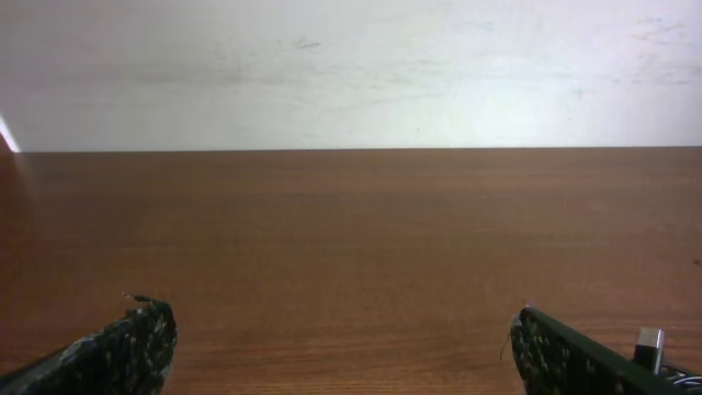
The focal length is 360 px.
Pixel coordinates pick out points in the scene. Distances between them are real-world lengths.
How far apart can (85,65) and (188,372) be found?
0.52 metres

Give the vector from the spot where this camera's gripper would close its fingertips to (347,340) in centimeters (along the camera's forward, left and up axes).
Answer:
(19.2, 0.3, -8.1)

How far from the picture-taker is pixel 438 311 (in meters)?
0.32

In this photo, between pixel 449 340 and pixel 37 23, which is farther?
pixel 37 23

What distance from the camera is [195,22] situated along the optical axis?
0.52m

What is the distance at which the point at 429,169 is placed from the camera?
55.5 cm

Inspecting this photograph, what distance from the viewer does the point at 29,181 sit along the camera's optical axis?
51.4 cm

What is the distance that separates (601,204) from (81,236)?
0.64m

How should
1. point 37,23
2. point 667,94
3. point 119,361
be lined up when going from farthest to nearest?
point 667,94 > point 37,23 > point 119,361

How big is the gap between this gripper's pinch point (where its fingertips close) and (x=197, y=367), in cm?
22.7

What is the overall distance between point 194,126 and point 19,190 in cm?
25.1

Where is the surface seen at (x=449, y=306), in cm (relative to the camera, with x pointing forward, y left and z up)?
(31.9, -8.7, -9.7)

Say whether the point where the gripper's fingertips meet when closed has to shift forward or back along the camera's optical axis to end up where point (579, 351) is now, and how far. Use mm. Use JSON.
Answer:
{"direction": "back", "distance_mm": 23}

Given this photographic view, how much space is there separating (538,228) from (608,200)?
0.472 feet

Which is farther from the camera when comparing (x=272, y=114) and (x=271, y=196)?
(x=272, y=114)

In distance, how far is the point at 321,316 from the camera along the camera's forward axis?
308 millimetres

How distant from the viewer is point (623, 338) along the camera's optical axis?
29.0 cm

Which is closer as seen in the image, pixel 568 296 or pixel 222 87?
pixel 568 296

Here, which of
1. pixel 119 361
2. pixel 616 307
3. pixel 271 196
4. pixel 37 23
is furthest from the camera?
pixel 37 23

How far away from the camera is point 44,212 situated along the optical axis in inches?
17.45

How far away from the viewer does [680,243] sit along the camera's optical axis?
400 mm

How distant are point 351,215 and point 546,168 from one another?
33.8 centimetres

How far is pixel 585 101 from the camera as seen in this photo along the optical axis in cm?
59.6

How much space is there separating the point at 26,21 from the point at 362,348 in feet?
2.12

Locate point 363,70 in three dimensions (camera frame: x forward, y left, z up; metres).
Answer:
(0.562, -0.019, 0.201)

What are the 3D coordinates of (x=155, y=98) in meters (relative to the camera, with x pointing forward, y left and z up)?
(0.572, 0.318, 0.162)

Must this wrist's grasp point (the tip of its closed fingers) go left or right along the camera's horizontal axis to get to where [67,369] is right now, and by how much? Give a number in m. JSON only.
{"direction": "left", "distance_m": 0.047}
